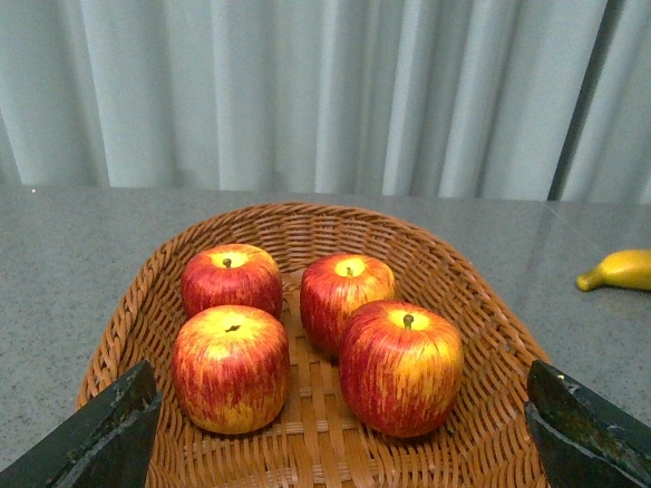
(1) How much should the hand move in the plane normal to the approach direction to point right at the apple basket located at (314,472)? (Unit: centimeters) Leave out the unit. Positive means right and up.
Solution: [0.2, -14.1]
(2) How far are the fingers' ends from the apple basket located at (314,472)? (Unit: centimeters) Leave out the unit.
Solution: 15.9
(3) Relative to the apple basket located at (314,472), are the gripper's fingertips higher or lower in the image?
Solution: higher
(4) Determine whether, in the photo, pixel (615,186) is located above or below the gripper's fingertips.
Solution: above
